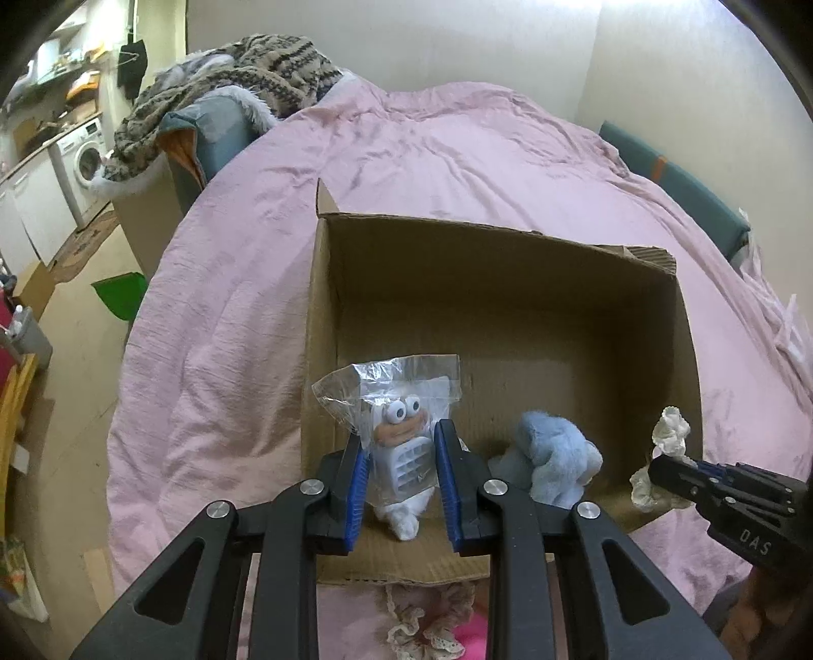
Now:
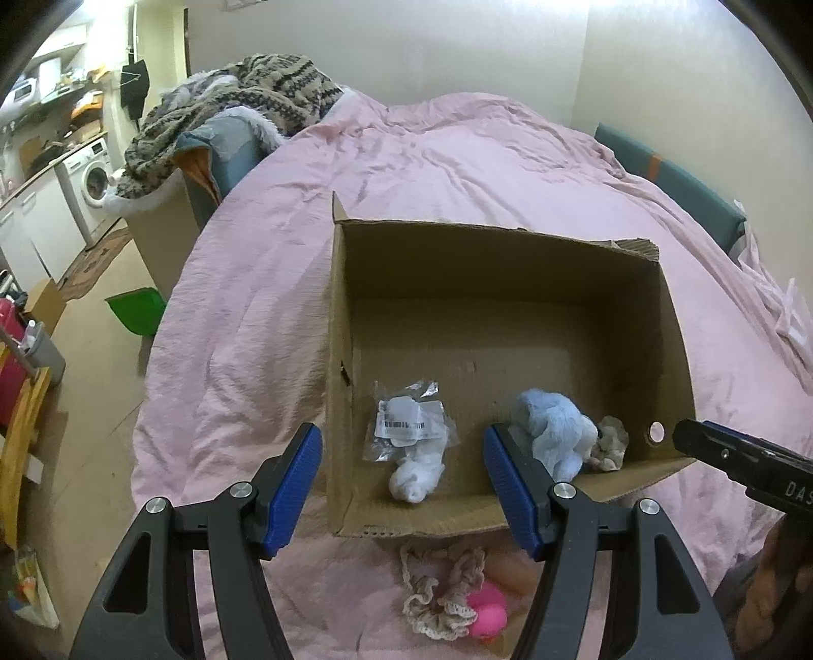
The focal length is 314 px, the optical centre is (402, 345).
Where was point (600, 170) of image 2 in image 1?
[603, 168]
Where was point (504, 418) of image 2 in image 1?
[501, 438]
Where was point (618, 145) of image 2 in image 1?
[623, 144]
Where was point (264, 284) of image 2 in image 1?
[246, 277]
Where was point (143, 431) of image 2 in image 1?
[117, 436]
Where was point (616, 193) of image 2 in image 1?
[619, 192]
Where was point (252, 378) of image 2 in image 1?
[228, 383]
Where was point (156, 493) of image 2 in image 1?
[133, 501]
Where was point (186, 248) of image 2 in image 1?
[172, 233]
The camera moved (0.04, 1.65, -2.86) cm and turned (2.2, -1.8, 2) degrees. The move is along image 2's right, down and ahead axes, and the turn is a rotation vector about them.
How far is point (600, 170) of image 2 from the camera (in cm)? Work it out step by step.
Same point in image 1: (603, 168)
Lens distortion: too large to triangulate
Estimated depth ~ 92.2 cm
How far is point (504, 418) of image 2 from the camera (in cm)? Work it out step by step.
Same point in image 1: (501, 438)
Lens distortion: small
Corrected for the turn = (501, 438) rotated by (-2.2, 1.8, -2) degrees = (517, 449)
Parallax in y = 449 - 418 = 31 px
Pixels from centre = 449 - 345 = 104 px
Depth = (focal length * move down - pixels from centre * move ahead) / parallax = (314 * 1.65 - 104 * (-2.86)) / 31 = (518.1 - (-297.44)) / 31 = 815.54 / 31 = 26.3 cm
